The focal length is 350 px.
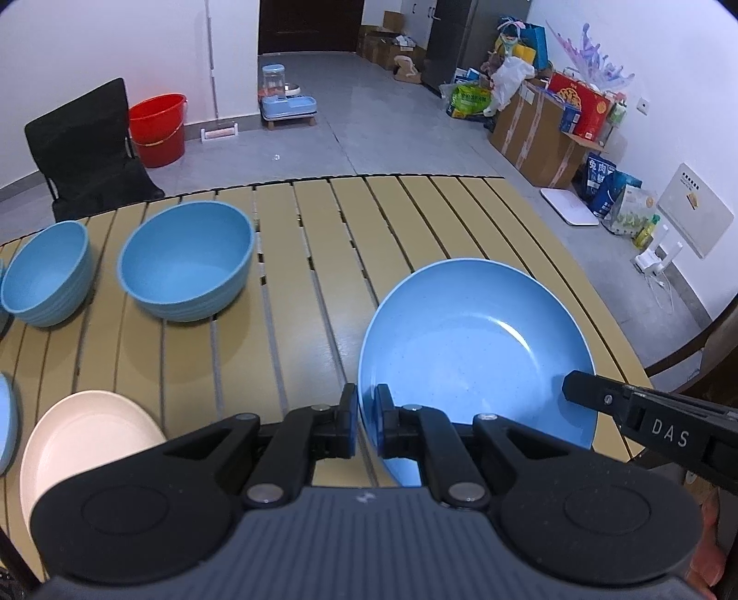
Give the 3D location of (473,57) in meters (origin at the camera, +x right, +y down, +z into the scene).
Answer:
(0.768, -1.854, 1.972)

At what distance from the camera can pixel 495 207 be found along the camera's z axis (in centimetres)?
53.3

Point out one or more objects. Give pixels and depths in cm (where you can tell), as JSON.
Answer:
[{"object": "black folding chair", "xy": [88, 153]}, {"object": "red bucket", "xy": [157, 129], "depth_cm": 116.7}, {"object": "cream plate", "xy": [83, 443]}, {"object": "large blue plate", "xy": [475, 351], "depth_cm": 18.9}]

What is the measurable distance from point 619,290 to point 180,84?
229.4 cm

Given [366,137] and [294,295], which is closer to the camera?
[294,295]

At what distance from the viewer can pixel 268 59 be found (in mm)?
2743

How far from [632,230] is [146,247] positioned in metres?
2.093

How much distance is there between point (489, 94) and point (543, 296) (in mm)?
2419

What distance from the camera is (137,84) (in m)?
1.135

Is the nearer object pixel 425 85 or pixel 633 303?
pixel 633 303

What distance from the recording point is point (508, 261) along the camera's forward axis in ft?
1.481

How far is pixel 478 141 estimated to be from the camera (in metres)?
1.878

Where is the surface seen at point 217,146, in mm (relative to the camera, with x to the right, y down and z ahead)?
(-766, -816, 1476)

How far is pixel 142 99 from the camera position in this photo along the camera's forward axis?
47.66 inches

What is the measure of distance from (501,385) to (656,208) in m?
2.026

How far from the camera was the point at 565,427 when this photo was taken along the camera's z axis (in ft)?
0.547

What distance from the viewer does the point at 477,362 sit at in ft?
0.612
